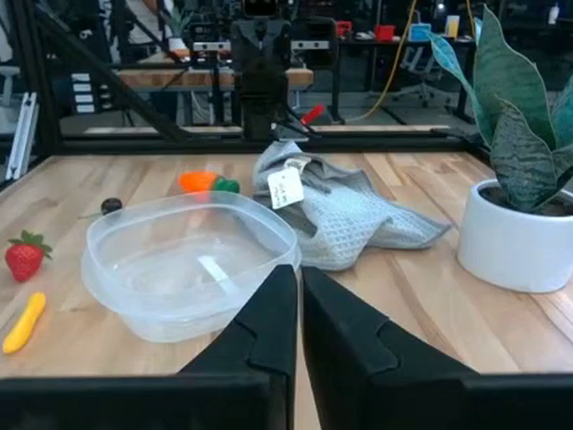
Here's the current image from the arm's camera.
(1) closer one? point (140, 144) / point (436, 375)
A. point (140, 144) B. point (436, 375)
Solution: B
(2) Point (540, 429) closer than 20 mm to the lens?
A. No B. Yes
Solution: A
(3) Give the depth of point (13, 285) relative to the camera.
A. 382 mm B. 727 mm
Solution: A
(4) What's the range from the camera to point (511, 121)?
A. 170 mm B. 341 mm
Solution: B
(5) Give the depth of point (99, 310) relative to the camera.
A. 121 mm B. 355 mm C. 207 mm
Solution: B
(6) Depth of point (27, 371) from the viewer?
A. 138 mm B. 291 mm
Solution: B
